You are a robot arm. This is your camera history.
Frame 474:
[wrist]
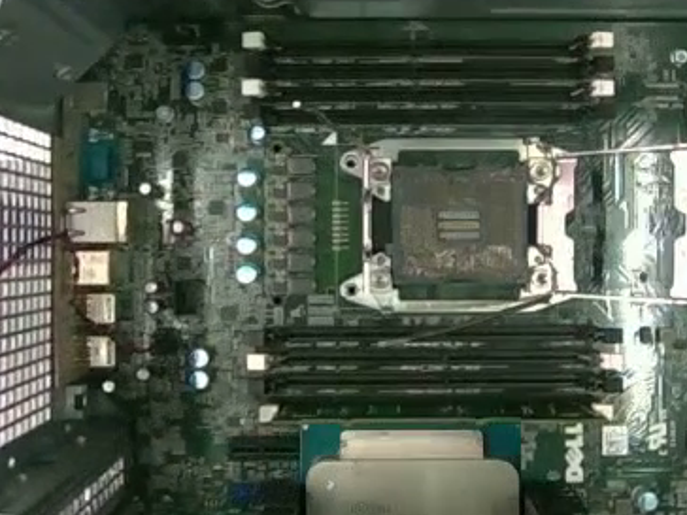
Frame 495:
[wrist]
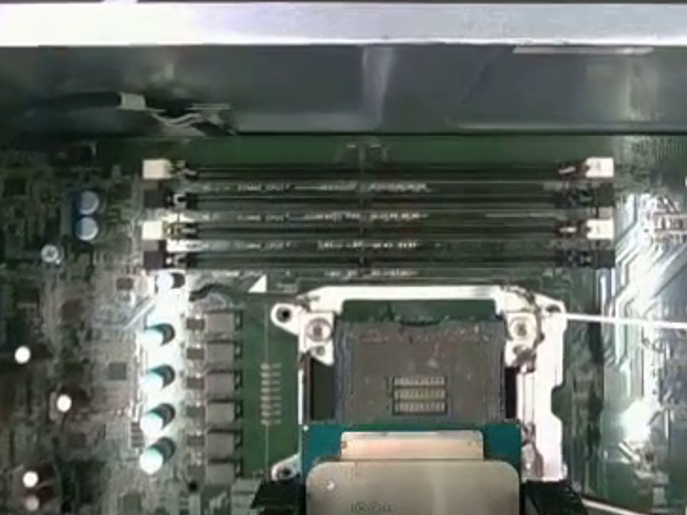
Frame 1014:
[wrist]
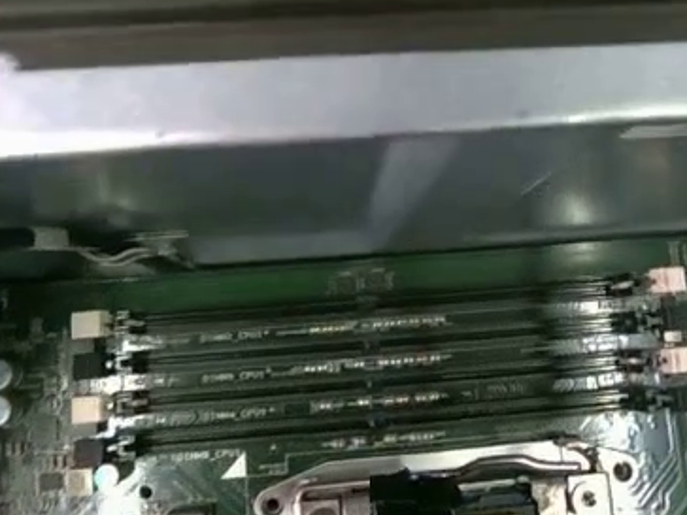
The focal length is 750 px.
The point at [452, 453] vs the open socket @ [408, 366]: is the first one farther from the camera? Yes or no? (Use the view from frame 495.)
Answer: No
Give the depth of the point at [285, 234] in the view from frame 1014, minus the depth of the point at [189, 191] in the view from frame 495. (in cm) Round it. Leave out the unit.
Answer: -8
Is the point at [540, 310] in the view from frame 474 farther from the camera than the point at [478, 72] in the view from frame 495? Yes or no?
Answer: Yes
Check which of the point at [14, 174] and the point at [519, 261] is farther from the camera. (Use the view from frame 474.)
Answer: point at [519, 261]
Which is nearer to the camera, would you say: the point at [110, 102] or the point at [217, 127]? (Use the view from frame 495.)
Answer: point at [110, 102]
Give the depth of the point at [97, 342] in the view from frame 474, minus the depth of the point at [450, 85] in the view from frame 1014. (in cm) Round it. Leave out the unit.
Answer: 26
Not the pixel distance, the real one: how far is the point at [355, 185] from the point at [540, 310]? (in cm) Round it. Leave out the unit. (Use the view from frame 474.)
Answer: 10
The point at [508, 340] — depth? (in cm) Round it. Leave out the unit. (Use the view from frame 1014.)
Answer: 21
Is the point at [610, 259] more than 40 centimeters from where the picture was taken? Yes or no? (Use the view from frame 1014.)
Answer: No
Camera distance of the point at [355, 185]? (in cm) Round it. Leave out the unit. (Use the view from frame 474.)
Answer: 33
